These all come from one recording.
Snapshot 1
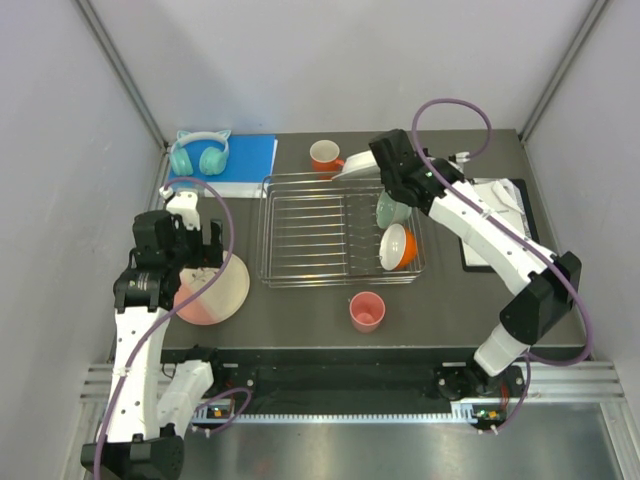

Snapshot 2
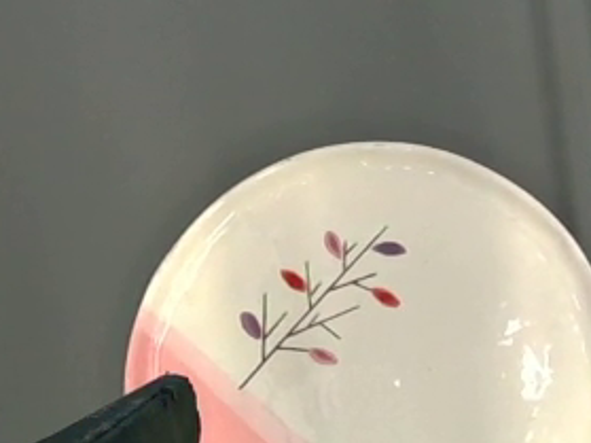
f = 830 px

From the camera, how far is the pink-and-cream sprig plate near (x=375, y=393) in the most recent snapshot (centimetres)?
Roughly 34.3 cm.

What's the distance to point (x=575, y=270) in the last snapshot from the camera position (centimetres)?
Somewhere near 32.9 cm.

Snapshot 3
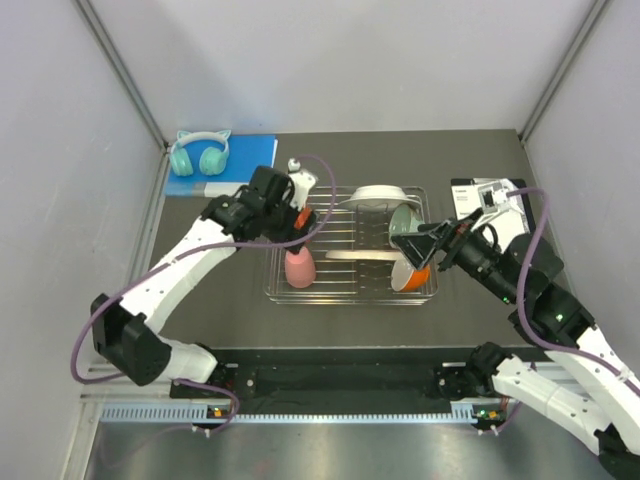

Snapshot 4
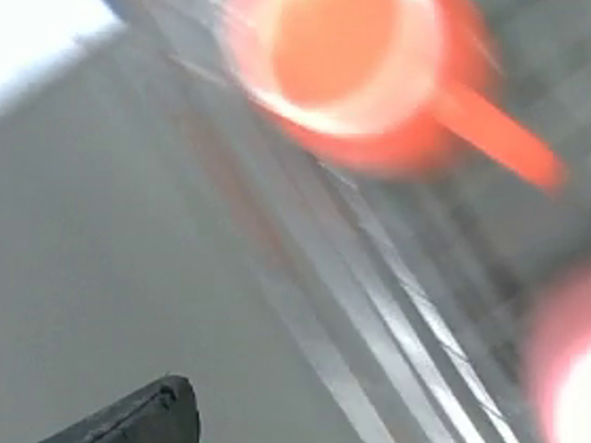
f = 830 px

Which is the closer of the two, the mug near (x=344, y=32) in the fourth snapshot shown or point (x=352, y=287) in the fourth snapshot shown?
It looks like the mug near (x=344, y=32) in the fourth snapshot shown is nearer.

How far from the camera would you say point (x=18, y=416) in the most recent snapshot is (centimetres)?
I'd say 44.1 cm.

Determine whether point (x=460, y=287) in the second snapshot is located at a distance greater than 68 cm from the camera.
No.

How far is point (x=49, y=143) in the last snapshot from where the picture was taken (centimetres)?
About 43.2 cm.

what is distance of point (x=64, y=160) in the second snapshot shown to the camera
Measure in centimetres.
The camera is 39.6 cm from point (x=64, y=160) in the second snapshot shown.

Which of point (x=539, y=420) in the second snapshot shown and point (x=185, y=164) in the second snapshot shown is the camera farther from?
Looks like point (x=185, y=164) in the second snapshot shown.

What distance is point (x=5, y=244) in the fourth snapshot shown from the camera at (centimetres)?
About 44.1 cm from the camera.

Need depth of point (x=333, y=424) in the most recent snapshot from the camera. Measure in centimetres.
About 38.7 cm from the camera.

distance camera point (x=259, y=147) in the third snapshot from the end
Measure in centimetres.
The camera is 37.6 cm from point (x=259, y=147) in the third snapshot from the end.

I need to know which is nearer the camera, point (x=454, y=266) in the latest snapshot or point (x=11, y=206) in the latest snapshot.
Going with point (x=454, y=266) in the latest snapshot.

